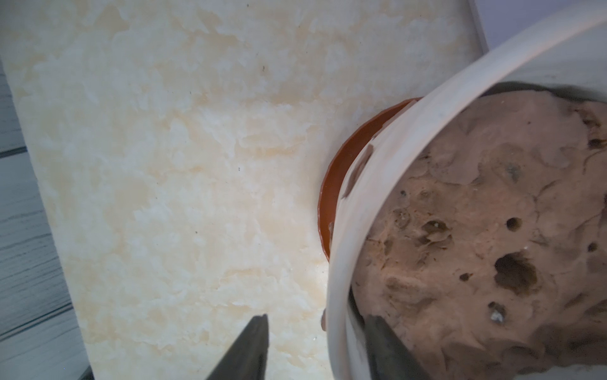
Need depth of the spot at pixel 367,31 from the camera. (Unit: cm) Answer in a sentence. It's about 20.2 cm away.
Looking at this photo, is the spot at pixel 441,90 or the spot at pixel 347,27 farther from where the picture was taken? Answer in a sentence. The spot at pixel 347,27 is deeper.
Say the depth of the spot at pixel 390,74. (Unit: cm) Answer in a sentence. The spot at pixel 390,74 sits about 20.7 cm away.
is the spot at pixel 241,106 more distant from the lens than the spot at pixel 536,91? yes
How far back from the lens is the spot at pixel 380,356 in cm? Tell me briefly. Close to 7.2 cm.
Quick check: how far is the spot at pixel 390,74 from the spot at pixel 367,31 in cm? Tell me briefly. roughly 4.4 cm
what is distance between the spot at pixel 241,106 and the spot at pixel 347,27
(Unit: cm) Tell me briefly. ~12.8 cm
